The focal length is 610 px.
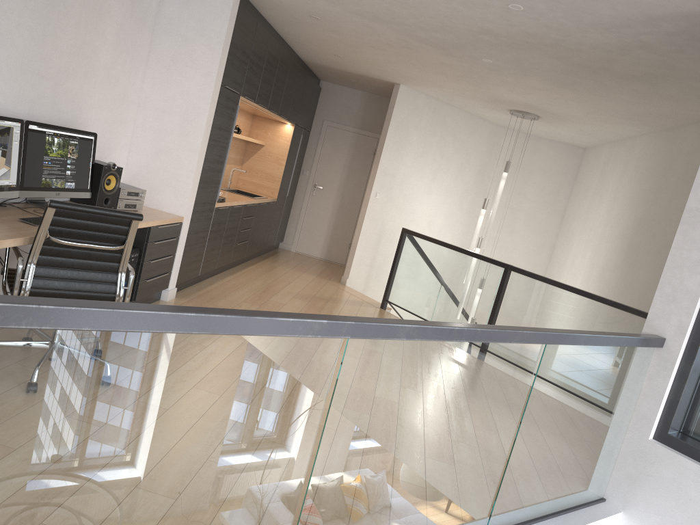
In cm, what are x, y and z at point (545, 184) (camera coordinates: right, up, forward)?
(298, 119, 921)

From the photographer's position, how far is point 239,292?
623 cm

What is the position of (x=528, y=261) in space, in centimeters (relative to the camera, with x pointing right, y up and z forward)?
(276, 2, 937)

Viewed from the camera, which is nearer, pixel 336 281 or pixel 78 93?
pixel 78 93

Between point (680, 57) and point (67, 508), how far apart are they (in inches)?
161

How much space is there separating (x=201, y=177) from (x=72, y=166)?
1336mm

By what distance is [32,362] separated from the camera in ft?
3.90

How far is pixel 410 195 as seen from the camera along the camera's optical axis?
836 centimetres

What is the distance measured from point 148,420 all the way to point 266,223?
691 cm

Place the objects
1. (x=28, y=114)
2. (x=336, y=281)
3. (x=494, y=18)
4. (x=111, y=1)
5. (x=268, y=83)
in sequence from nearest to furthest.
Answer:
(x=28, y=114), (x=494, y=18), (x=111, y=1), (x=268, y=83), (x=336, y=281)

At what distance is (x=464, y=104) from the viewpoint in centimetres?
801

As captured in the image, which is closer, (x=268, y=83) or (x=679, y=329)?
(x=679, y=329)

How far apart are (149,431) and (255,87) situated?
204 inches

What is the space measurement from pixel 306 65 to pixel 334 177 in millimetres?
1903

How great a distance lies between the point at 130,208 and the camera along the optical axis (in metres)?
4.71

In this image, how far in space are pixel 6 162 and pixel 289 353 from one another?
2723 millimetres

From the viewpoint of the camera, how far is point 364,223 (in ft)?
26.2

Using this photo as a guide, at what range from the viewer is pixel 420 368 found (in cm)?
192

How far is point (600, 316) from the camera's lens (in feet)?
17.2

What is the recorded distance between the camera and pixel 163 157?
5.10m

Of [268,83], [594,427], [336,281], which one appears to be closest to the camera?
[594,427]

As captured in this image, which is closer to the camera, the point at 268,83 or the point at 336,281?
the point at 268,83

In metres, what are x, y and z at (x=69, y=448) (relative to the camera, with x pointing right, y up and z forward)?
(-0.59, -0.39, 1.28)
